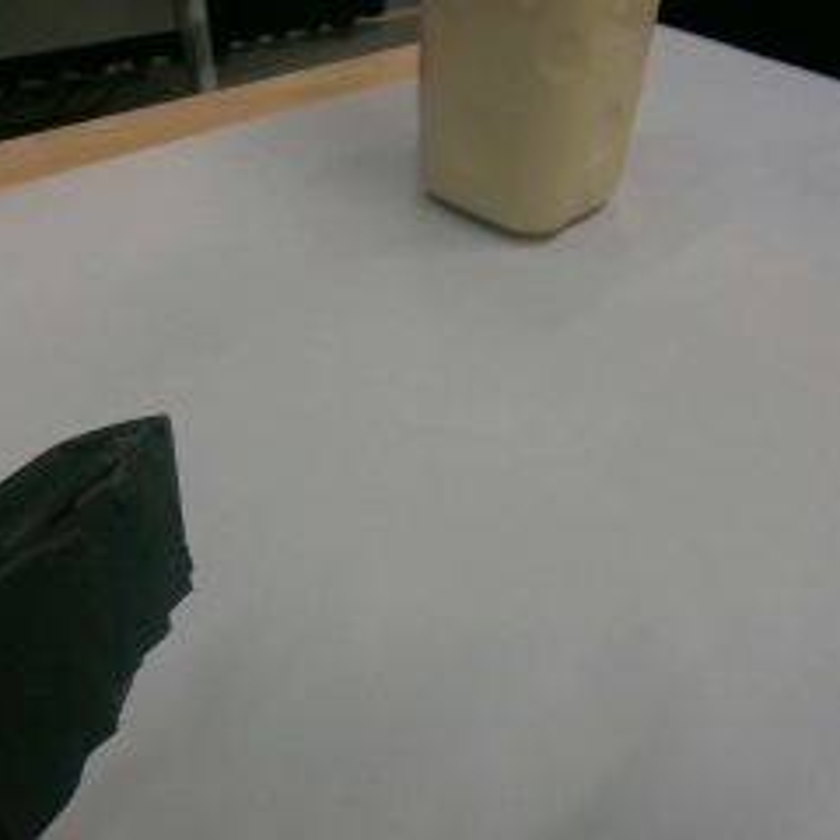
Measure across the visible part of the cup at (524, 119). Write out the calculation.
Physical span ≈ 9.8 cm
Endpoints: (421, 119), (635, 119)
Span in the image = 635 - 421 = 214 px
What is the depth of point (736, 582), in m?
0.222
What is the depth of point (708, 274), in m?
0.350
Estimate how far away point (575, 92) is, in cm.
30.8
